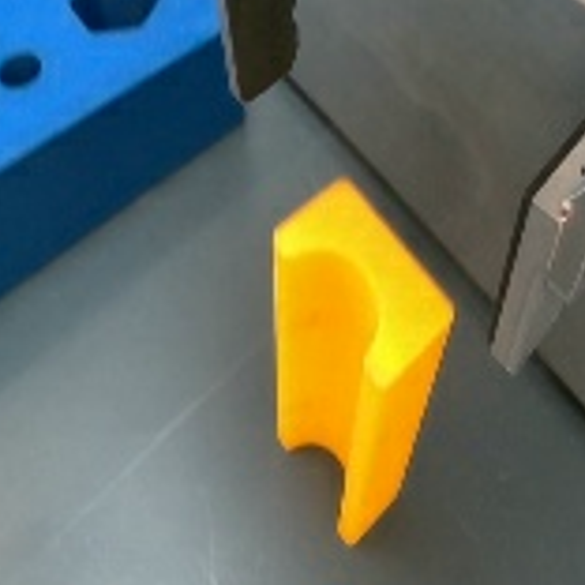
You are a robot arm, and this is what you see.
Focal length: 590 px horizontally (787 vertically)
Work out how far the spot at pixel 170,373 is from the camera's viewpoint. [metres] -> 0.262 metres
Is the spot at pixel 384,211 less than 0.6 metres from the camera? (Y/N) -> Y
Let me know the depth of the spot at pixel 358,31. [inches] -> 12.2 inches
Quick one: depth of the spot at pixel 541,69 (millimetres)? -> 254 millimetres
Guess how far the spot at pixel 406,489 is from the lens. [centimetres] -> 23.8 centimetres
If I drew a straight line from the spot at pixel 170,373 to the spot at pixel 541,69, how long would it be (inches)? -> 7.7 inches
